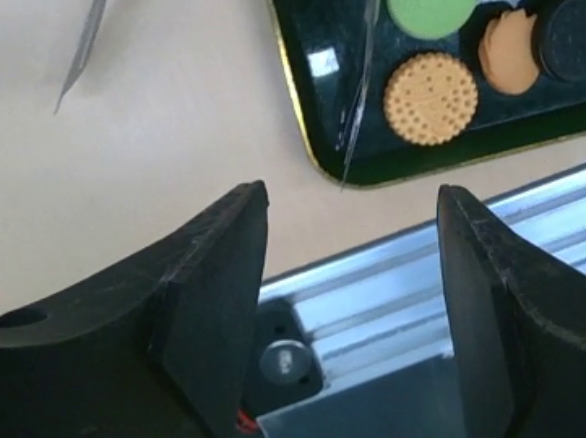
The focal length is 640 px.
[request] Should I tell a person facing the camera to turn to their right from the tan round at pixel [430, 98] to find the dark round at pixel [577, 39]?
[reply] No.
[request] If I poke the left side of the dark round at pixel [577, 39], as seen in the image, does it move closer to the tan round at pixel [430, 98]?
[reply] No.
